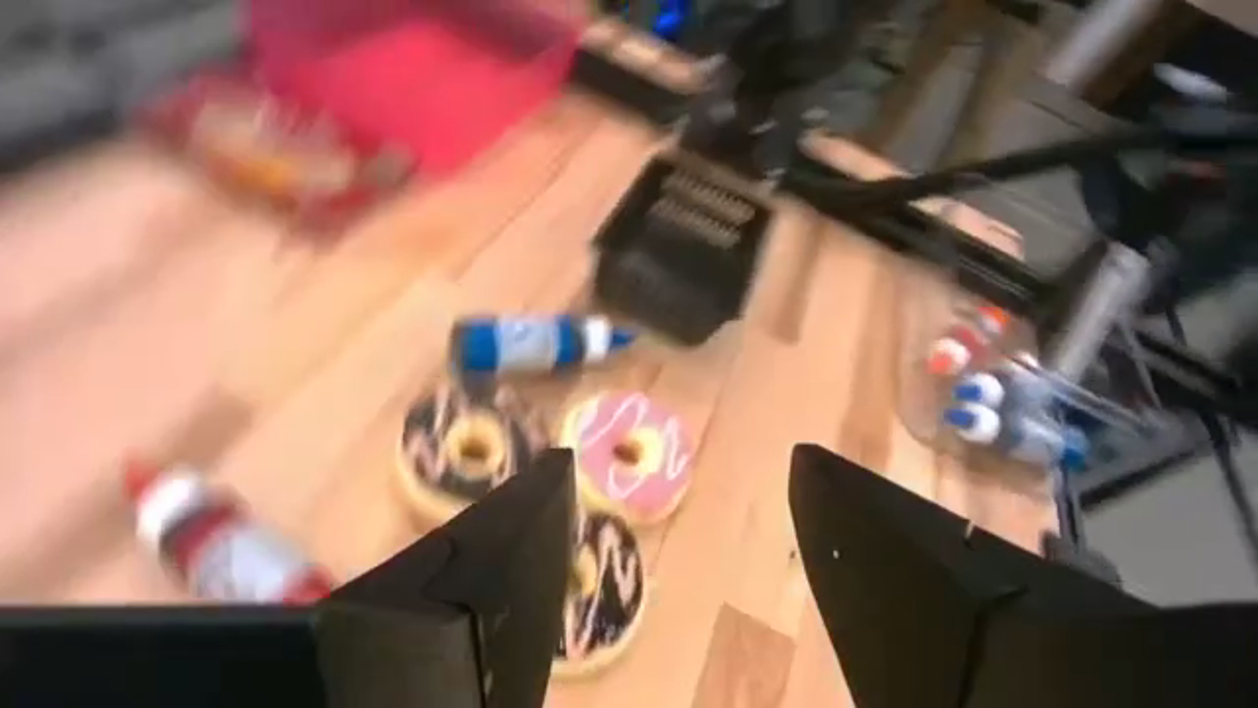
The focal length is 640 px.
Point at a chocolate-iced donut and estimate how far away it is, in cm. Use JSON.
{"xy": [474, 441], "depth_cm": 33.9}
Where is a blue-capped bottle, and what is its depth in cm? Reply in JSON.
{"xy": [500, 345], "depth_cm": 37.9}
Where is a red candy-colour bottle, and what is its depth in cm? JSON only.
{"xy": [238, 563], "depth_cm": 26.2}
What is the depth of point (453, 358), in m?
0.379
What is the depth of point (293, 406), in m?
0.349
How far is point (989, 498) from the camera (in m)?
0.470
